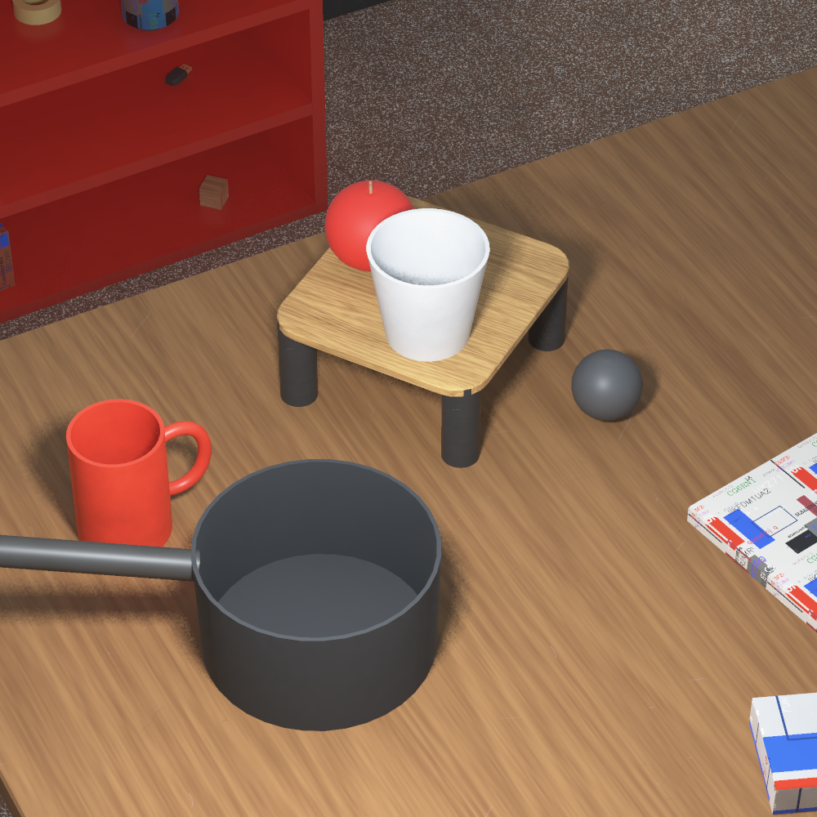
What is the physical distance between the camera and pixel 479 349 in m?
2.032

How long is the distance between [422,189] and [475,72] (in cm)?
24.5

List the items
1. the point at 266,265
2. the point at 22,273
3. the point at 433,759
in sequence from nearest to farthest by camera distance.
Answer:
the point at 433,759 → the point at 266,265 → the point at 22,273

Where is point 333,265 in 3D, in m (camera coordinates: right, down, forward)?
(-0.057, -0.109, 2.101)

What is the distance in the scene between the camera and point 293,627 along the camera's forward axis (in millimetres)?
1936

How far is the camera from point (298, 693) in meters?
1.846

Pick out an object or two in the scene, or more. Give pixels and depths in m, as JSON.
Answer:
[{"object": "pot", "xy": [295, 582], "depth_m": 1.967}, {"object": "ball", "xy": [607, 385], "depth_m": 2.056}]

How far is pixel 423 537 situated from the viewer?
191.2 centimetres

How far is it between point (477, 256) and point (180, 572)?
33.7cm

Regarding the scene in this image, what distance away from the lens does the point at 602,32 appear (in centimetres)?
355.2

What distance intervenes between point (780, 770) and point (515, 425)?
15.44 inches

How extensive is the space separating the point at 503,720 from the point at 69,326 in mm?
521

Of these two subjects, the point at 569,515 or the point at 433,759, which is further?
the point at 569,515

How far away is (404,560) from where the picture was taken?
195.4 cm

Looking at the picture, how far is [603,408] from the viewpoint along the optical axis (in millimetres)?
2062

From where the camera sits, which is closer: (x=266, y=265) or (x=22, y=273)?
(x=266, y=265)

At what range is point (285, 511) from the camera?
1.954m

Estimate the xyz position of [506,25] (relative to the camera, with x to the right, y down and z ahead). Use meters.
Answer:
(0.126, -0.495, 3.562)
